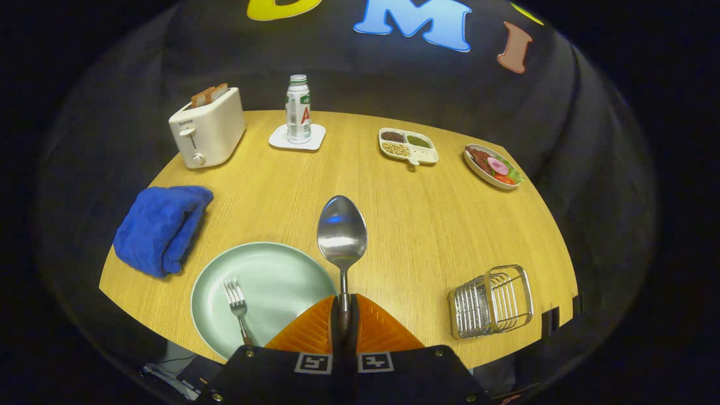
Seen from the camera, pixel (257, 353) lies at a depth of 5 cm.
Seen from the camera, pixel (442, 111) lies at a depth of 66 cm.
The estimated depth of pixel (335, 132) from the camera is 58 cm.
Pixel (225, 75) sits 48 cm from the camera.
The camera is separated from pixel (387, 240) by 33 cm.
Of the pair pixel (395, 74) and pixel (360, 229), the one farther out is pixel (395, 74).
